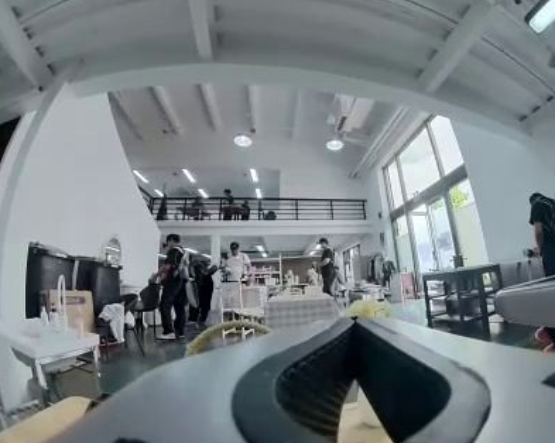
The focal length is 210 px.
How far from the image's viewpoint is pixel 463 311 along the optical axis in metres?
1.68

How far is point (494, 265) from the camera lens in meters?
1.60

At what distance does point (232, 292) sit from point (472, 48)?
400.2 centimetres

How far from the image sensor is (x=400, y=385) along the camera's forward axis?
0.198 ft

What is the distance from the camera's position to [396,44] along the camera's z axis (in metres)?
1.26

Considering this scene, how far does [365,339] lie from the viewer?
0.08m

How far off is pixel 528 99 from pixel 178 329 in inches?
233.43

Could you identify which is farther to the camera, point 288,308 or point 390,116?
point 390,116

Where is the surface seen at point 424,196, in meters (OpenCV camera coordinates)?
(3.346, -0.589, 4.125)

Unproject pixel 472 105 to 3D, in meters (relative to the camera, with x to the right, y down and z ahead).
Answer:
(1.952, -1.288, 1.449)

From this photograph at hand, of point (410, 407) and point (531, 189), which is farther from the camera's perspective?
point (531, 189)

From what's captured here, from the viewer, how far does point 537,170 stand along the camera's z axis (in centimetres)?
135.9

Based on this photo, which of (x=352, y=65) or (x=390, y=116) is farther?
(x=390, y=116)

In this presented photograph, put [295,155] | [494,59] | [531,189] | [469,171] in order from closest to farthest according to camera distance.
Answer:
1. [494,59]
2. [531,189]
3. [469,171]
4. [295,155]

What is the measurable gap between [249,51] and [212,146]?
514.8cm

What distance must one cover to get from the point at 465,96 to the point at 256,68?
2.10 metres

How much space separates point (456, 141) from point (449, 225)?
1.75 meters

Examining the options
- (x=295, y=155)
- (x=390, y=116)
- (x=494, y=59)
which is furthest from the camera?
(x=295, y=155)

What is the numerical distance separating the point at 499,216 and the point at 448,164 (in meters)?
1.82

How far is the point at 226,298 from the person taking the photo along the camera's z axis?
3.12m

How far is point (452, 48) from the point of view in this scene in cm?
101.5

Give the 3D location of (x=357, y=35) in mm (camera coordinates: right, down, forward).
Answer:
(521, -1484, 1283)

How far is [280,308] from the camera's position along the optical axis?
1.83 metres
